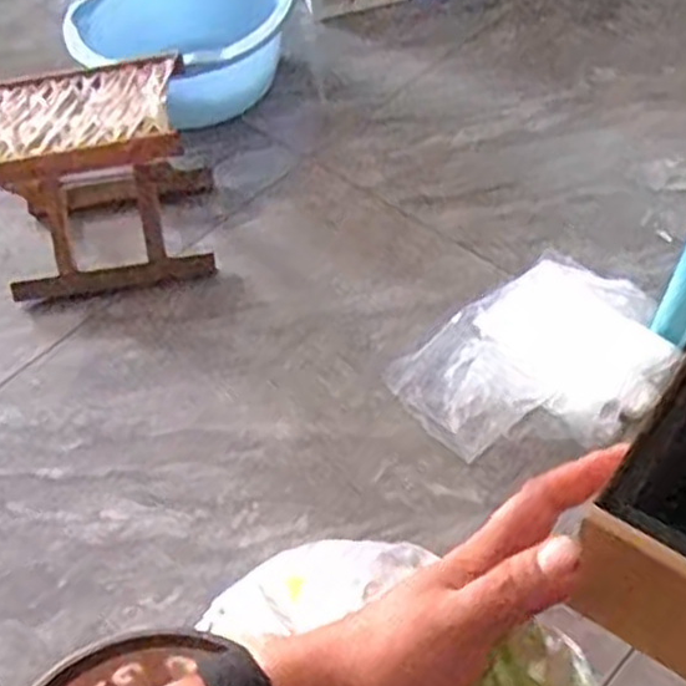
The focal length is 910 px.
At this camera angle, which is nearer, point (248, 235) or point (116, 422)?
point (116, 422)

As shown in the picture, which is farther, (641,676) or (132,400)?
(132,400)

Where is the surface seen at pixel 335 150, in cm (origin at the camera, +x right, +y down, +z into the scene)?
(-1.2, -30.0, 141.5)

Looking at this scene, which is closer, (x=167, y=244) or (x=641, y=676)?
(x=641, y=676)

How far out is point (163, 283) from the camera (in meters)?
1.26

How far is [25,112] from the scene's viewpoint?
3.822ft

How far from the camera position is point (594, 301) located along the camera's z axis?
1.14 m

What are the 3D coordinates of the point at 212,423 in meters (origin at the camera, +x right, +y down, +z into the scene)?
(-0.159, 0.098, 1.100)

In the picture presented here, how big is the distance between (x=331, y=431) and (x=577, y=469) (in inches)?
28.03

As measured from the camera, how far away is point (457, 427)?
106.1 cm

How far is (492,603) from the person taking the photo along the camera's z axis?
1.091 feet

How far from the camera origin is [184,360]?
1179mm

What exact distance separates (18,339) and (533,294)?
2.265ft

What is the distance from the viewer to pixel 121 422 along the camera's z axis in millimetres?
1127

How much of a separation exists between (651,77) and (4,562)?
118.9cm

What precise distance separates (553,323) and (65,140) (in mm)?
641

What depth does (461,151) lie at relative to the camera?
137.5 centimetres

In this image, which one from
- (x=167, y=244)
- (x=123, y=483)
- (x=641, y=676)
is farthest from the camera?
(x=167, y=244)

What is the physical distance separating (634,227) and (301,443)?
0.54 metres

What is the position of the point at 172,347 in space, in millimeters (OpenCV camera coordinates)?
(-226, 7, 1197)

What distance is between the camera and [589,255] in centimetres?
121.4

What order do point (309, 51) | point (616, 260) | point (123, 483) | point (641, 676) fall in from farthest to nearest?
point (309, 51)
point (616, 260)
point (123, 483)
point (641, 676)

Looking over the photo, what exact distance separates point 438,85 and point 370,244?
0.37 metres
